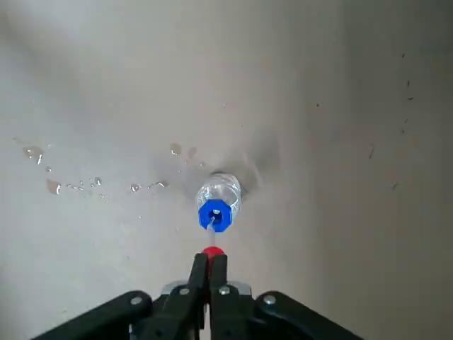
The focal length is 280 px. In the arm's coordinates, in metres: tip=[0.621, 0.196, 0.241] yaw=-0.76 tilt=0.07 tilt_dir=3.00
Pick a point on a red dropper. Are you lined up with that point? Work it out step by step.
Red dropper: at (211, 251)
Going straight down, the gripper lands at: (227, 200)
Offset right in the picture ~ 0.000 m
Offset up in the picture ~ 0.011 m (measured in the arm's xy plane; from this camera angle, the point appears below the landing spot)
Picture right, in the arm's axes = (cos(yaw), sin(yaw)) = (cos(-0.76), sin(-0.76)) = (0.725, -0.689)
Picture up, in the arm's axes = (-sin(yaw), cos(yaw)) = (0.689, 0.725)
Move = offset right * picture right + offset up * picture up = 0.000 * (0.725, -0.689) + 0.011 * (0.689, 0.725) = (0.008, 0.008) m
Goal = tip + move = (0.621, 0.196) + (0.008, 0.008) = (0.629, 0.204) m
Distance to move = sqrt(0.008**2 + 0.008**2) = 0.011 m
Lined up (within 0.02 m)? 0.011 < 0.02, so yes
